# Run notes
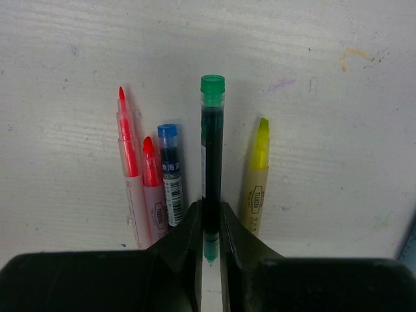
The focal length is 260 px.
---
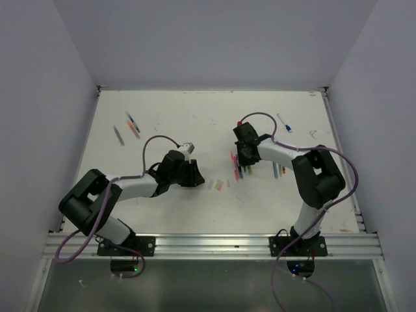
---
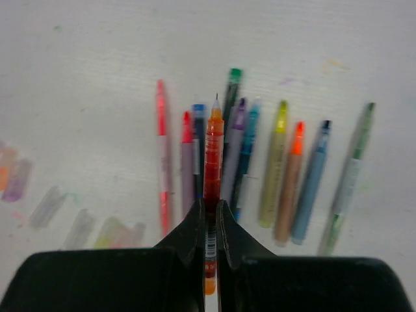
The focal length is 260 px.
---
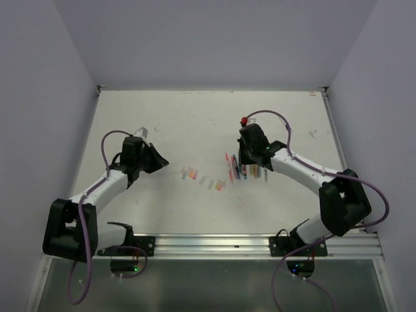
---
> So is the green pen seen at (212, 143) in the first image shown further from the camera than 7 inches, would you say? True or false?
false
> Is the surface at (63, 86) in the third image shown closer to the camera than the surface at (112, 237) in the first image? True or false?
false
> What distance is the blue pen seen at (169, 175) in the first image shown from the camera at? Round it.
5 inches
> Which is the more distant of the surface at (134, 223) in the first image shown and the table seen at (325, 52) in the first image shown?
the surface at (134, 223) in the first image shown
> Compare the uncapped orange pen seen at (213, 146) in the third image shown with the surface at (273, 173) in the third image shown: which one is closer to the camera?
the uncapped orange pen seen at (213, 146) in the third image shown
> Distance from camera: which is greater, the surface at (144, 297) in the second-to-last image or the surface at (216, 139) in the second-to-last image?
the surface at (216, 139) in the second-to-last image
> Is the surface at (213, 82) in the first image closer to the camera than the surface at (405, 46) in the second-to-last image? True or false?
true
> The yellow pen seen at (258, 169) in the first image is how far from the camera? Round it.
5 inches
